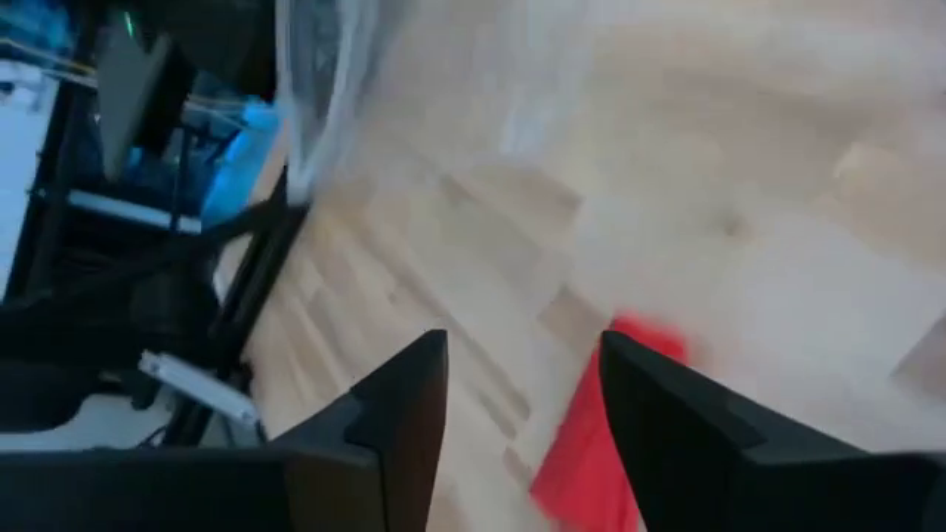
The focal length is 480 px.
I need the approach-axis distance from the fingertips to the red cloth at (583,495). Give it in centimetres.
11.3 cm
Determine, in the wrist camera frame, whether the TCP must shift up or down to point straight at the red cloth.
down
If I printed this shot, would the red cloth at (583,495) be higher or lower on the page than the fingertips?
lower
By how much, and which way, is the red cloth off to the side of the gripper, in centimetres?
4.7 cm to the right
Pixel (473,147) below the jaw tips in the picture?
no
